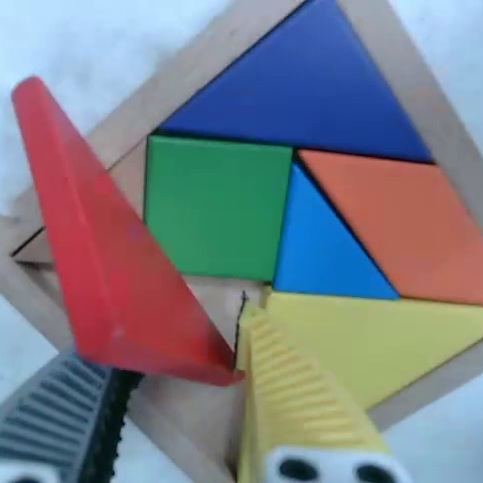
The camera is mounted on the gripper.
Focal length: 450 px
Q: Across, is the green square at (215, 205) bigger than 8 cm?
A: No
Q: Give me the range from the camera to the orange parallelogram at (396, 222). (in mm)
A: The orange parallelogram at (396, 222) sits about 113 mm away.
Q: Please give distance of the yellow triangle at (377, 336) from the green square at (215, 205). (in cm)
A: About 5.8 cm, straight-line.
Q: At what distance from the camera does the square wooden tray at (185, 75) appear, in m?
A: Maybe 0.106 m.
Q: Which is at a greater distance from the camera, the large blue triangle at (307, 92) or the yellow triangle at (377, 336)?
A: The yellow triangle lies farther out.
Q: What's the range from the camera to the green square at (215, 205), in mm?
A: It's roughly 114 mm from the lens.
